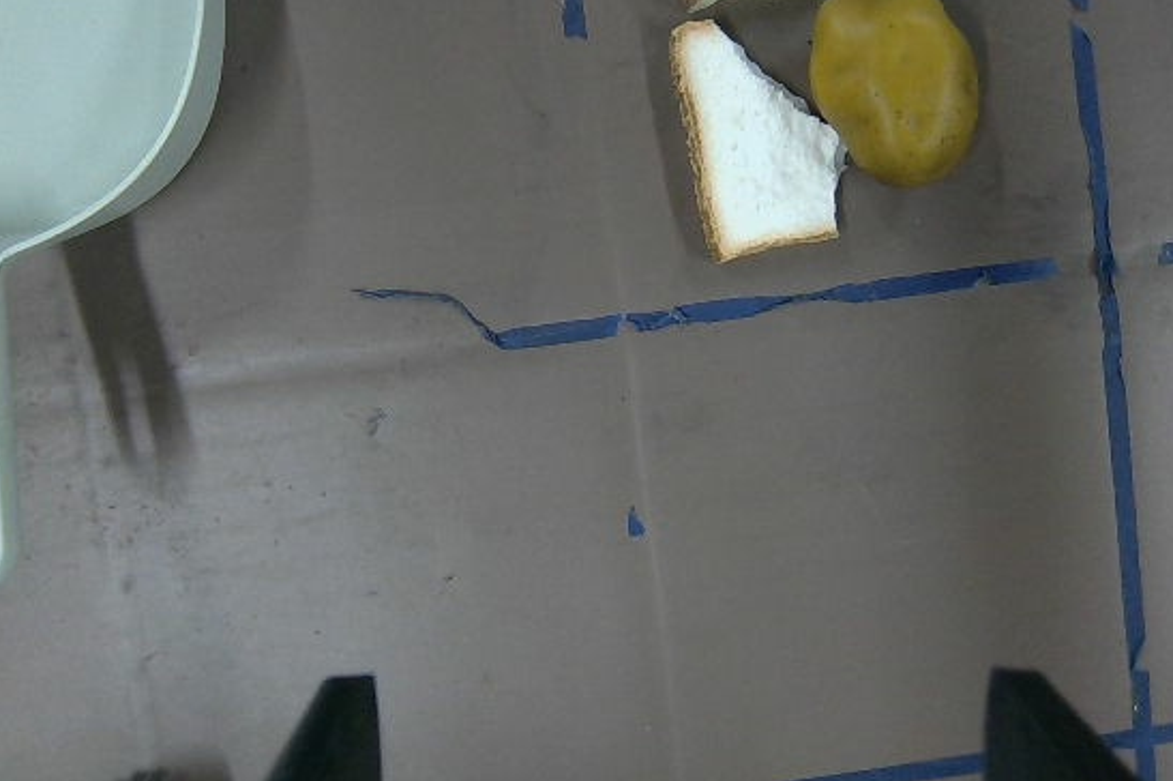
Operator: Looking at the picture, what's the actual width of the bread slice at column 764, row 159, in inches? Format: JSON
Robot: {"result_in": 2.3}
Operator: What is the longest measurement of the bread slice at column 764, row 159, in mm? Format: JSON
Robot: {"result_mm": 89}
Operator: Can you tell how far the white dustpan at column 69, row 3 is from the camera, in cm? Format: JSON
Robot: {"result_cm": 44.9}
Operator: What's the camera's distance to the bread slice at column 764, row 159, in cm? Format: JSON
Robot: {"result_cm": 45.4}
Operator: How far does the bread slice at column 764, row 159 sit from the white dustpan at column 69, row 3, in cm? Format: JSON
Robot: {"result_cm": 32.2}
